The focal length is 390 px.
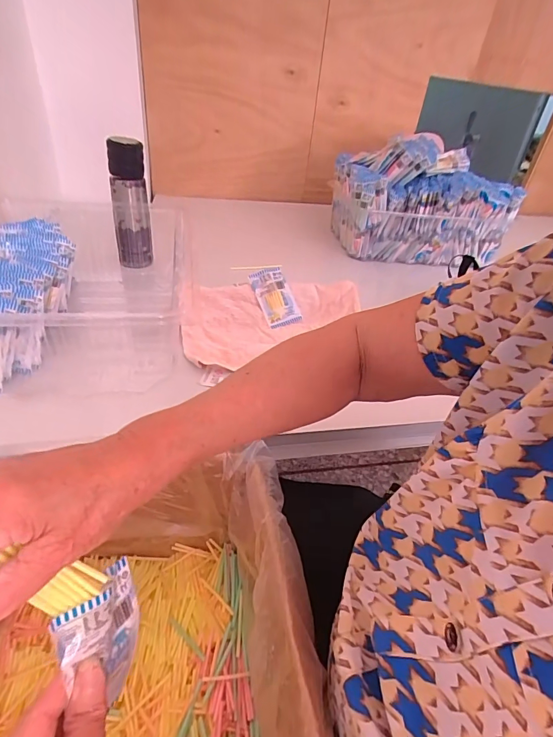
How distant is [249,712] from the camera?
0.379 metres

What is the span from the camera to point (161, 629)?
430mm

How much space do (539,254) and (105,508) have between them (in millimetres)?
300

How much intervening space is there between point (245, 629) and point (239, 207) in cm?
124.9

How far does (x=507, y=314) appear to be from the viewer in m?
0.247

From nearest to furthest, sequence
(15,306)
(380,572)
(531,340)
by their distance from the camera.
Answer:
(531,340) < (380,572) < (15,306)

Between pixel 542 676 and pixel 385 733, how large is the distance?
0.374ft

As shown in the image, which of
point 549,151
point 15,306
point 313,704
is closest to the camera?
point 313,704

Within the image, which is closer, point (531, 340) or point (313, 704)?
point (531, 340)

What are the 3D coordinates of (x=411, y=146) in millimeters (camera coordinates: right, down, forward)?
(308, -506, 894)

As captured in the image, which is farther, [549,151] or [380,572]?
[549,151]

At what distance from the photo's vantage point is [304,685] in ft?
0.880

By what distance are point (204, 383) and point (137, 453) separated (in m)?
0.291

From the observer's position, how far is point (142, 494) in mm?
242

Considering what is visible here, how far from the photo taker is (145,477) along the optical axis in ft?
0.794

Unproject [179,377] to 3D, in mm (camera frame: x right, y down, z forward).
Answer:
(-131, 12, 528)

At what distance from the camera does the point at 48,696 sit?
0.738 ft

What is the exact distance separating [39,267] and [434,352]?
58.0cm

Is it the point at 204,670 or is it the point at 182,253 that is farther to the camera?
the point at 182,253

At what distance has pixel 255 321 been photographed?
662 mm

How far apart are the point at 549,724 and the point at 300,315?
0.587 metres

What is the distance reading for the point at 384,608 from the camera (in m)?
0.269

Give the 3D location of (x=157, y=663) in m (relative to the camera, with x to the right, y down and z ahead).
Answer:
(-0.122, 0.305, 0.406)
